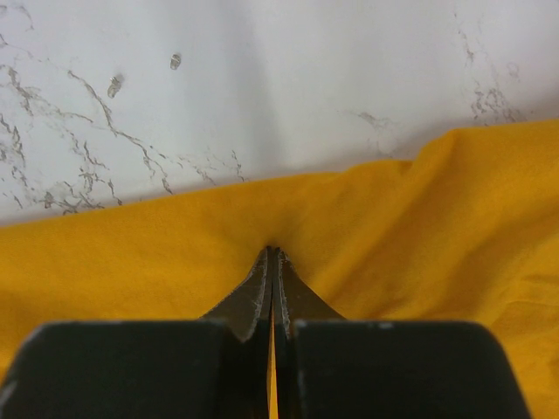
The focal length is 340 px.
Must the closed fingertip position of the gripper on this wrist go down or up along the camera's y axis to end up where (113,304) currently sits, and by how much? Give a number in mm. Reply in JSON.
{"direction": "down", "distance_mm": 20}

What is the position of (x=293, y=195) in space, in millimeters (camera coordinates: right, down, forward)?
(7, -6, 144)

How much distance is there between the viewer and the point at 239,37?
13.7cm

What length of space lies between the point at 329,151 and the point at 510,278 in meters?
0.09

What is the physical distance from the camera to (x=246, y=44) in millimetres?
137

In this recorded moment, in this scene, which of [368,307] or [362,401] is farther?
[368,307]

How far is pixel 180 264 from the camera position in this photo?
145 mm

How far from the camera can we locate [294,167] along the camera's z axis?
0.15 m

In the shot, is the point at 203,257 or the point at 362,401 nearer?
the point at 362,401

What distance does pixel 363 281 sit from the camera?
14.7 centimetres

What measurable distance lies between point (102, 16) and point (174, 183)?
0.232 feet

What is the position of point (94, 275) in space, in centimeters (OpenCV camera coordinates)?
(-7.8, 2.8, 14.4)

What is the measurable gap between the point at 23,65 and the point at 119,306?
0.11 m

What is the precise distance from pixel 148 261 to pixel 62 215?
0.04 metres

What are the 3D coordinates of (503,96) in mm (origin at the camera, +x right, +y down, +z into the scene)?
(97, -49, 146)

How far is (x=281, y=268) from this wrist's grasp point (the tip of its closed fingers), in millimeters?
29

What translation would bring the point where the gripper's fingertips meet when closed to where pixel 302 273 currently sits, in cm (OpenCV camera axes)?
(1.3, 0.6, -0.3)

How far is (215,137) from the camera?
0.14 metres

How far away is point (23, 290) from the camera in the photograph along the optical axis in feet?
0.47

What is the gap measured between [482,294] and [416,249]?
0.112ft

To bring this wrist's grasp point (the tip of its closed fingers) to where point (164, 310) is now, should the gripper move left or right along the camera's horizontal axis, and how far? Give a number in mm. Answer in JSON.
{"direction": "left", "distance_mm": 48}

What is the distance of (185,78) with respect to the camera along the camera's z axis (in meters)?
0.14

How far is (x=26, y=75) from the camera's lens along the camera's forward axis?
136mm

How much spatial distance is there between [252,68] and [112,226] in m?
0.09
